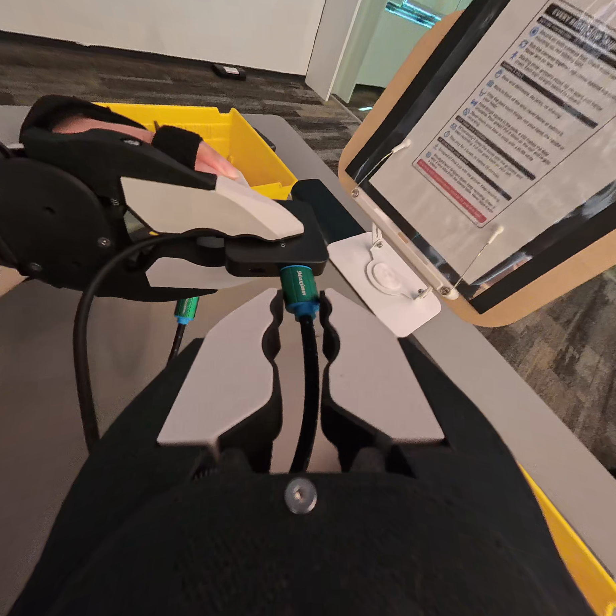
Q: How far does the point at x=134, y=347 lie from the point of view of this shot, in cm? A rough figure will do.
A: 32 centimeters
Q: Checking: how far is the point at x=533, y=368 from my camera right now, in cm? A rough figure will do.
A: 167 centimeters
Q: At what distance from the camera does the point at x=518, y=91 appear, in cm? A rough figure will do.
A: 29 centimeters
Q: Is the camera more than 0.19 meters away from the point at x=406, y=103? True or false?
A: True
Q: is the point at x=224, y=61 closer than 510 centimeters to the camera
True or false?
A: True
